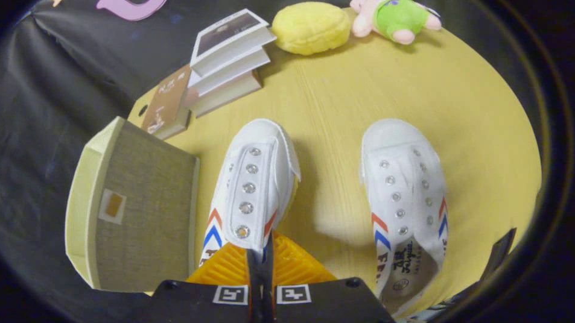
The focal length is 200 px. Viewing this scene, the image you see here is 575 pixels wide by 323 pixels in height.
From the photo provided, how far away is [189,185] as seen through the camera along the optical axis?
0.30 m

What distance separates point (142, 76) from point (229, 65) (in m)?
0.73

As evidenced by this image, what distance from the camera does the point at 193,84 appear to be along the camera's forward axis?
0.32 metres

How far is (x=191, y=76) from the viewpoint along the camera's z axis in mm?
336

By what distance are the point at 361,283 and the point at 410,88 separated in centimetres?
30.3

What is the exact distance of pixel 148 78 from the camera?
0.69m

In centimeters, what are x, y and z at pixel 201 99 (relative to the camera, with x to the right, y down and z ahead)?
(-17.1, -14.5, 35.7)

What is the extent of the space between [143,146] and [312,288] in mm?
270

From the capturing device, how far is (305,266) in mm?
99

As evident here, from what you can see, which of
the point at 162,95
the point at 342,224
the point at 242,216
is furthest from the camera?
the point at 162,95

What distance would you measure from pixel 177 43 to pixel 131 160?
0.72 metres

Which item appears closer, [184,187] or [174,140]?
[184,187]

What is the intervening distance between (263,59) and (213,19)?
487mm

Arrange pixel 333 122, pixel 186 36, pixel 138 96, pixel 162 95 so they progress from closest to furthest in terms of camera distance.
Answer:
1. pixel 333 122
2. pixel 162 95
3. pixel 186 36
4. pixel 138 96

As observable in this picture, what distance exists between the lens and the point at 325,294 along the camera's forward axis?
0.06 meters

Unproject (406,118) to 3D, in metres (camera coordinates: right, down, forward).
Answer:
(0.167, -0.066, 0.232)

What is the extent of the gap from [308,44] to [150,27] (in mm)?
702

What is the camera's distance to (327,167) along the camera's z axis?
24.8 centimetres

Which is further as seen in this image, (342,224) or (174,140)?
(174,140)

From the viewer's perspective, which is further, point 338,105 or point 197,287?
point 338,105

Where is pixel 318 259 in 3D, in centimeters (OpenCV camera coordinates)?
(3.9, 13.1, 20.4)

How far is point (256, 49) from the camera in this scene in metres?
0.30

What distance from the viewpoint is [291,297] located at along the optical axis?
0.06 meters
